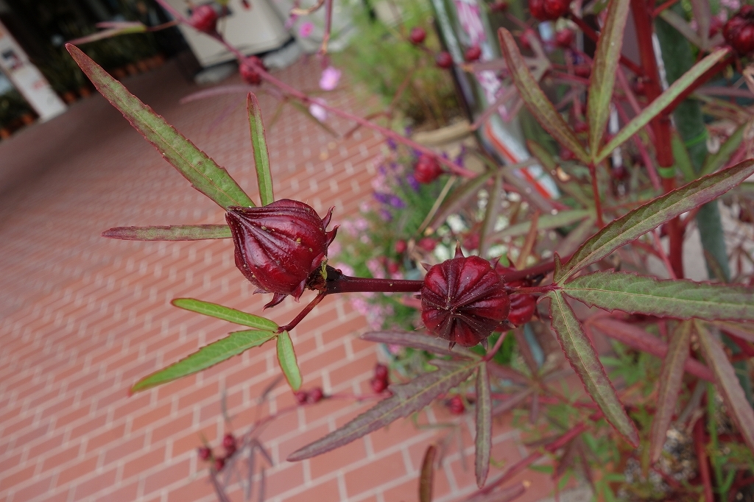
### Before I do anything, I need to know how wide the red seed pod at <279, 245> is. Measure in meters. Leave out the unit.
0.031

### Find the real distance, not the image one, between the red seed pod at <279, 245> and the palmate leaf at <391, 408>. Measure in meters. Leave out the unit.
0.084

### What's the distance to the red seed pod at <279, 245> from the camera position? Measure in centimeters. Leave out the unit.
17.3

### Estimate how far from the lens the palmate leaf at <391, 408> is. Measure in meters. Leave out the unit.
0.222

